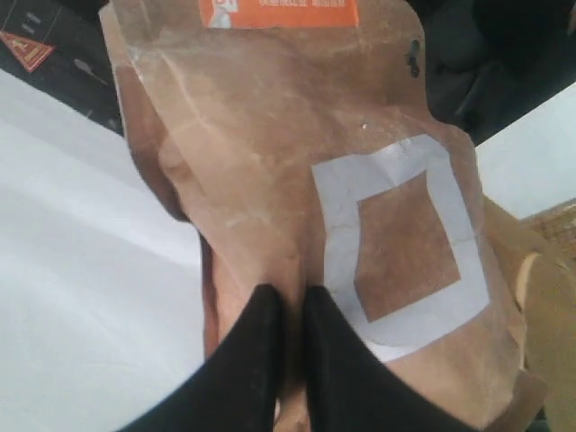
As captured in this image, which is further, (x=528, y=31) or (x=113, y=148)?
(x=528, y=31)

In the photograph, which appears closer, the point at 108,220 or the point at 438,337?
the point at 438,337

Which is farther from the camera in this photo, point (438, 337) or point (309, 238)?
point (438, 337)

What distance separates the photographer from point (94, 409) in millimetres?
559

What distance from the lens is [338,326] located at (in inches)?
3.59

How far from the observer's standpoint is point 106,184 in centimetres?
70.9

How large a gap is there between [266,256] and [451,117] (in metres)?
1.926

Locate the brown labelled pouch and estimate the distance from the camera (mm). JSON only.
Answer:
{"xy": [270, 162], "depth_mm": 122}

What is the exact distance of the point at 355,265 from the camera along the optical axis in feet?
0.434

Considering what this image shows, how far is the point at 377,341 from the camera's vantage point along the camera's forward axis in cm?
13.6

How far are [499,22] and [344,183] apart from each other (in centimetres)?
119.9

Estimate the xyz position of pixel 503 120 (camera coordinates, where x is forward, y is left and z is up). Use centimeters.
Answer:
(130.9, -63.3, 22.1)

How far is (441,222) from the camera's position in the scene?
150mm

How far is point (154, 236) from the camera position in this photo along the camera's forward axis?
73.3 centimetres

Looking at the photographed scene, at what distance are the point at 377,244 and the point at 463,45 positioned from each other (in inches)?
50.31

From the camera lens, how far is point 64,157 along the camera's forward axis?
2.242 feet

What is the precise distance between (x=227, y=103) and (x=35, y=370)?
551mm

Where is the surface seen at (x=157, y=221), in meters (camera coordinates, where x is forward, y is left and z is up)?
(0.745, 0.219, -0.044)
